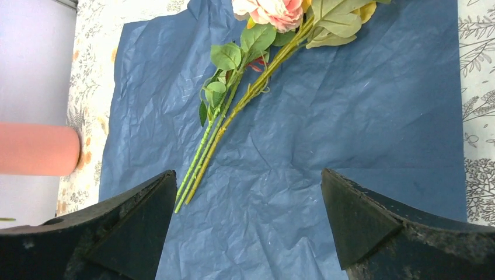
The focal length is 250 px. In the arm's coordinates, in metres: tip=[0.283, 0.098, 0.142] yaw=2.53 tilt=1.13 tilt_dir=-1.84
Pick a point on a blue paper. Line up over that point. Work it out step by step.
Blue paper: pixel (356, 115)
Where the gripper would land: (325, 175)
Gap right in the picture ≈ 0.032 m
Gap up in the picture ≈ 0.058 m
Picture right, in the arm's axes = (cos(yaw), sin(yaw)) = (cos(2.53), sin(2.53)) = (-0.819, 0.574)
Picture up, in the arm's axes = (-sin(yaw), cos(yaw)) = (-0.574, -0.819)
Move = gap right × picture right + gap up × picture up = 0.032 × (-0.819, 0.574) + 0.058 × (-0.574, -0.819) = (-0.059, -0.029) m
New position = tip + move = (0.283, 0.098) + (-0.059, -0.029) = (0.224, 0.069) m
Distance to move = √((-0.059)² + (-0.029)²) = 0.066 m
Lined up before the move (within 0.02 m)? 0.066 ≥ 0.02, so no
